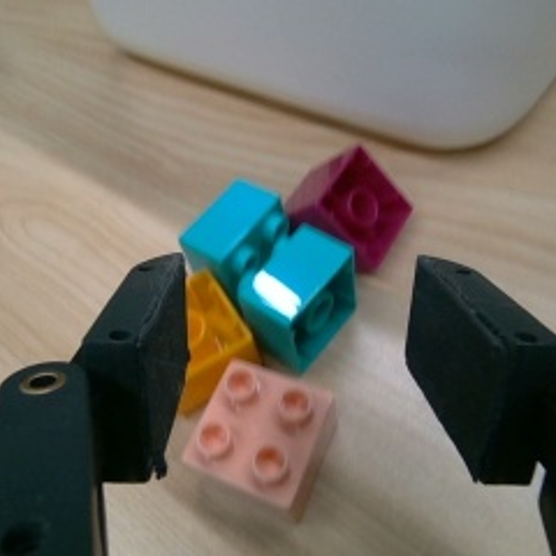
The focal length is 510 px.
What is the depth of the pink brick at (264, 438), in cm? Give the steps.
Physical span ≈ 3.1 cm
Opposite edges: (239, 489), (295, 380)
Span in the image = √((295 − 239)² + (489 − 380)²) = 123 px
Distance = focal length × physical span ÷ span in the image = 510 × 3.1 ÷ 123 = 12.9 cm
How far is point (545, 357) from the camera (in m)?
0.071
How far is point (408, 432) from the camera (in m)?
0.144
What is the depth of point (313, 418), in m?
0.131
